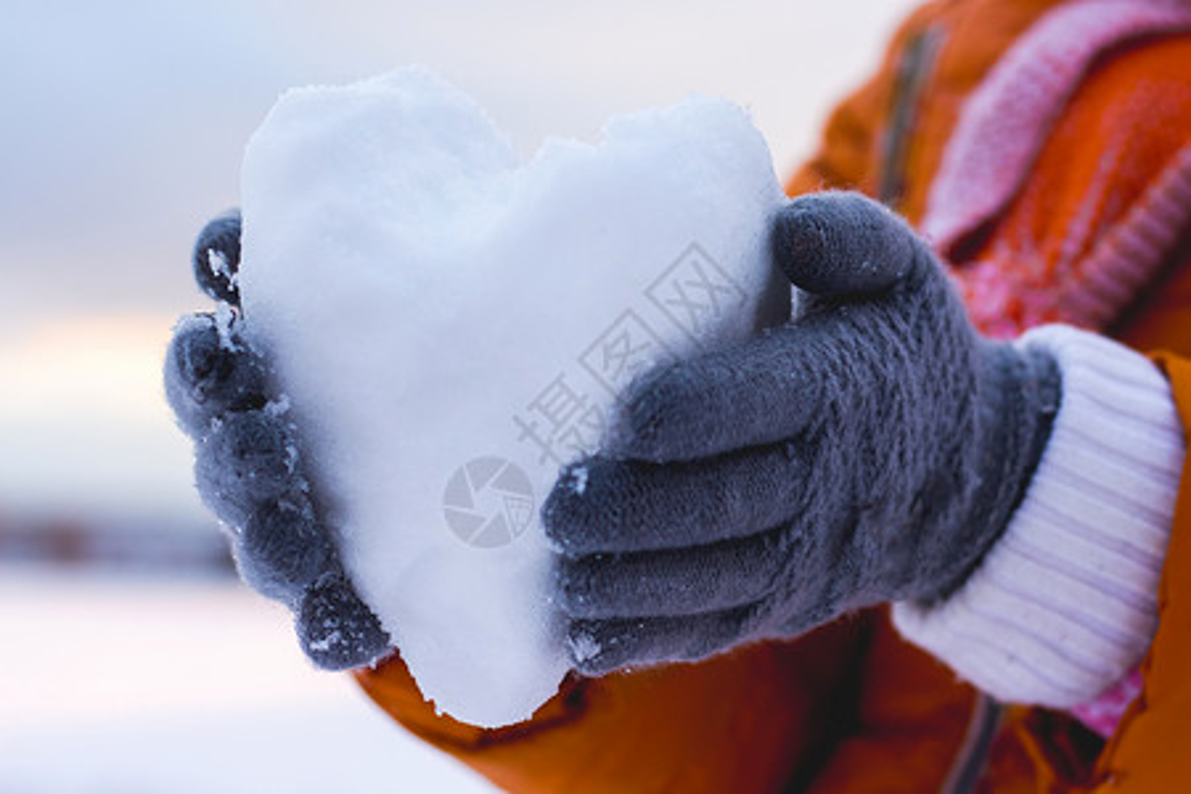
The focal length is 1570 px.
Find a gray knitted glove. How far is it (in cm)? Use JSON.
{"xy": [803, 459], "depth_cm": 48.4}
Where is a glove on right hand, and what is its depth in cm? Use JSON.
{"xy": [260, 467], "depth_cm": 45.4}
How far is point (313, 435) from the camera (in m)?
0.494
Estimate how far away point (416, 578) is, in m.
0.495
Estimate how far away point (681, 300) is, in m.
0.493
